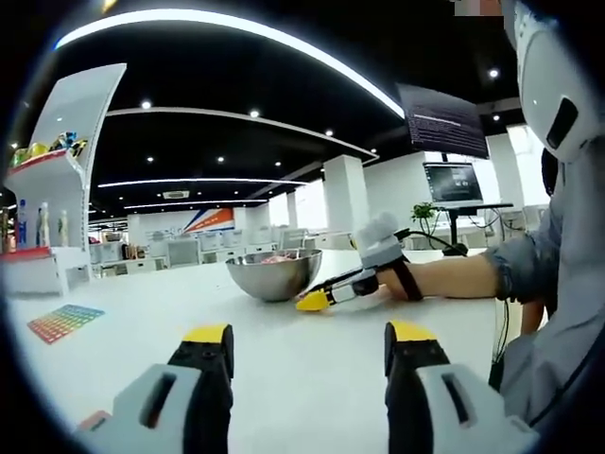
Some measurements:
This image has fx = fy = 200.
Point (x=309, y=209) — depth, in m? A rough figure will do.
6.1 metres, roughly.
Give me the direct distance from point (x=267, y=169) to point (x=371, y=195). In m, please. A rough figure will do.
Around 3.0 metres.
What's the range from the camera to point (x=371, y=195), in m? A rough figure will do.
I'd say 5.5 metres.
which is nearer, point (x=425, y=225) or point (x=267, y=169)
Point (x=425, y=225) is closer.
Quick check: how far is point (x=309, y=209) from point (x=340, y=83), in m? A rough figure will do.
4.1 metres
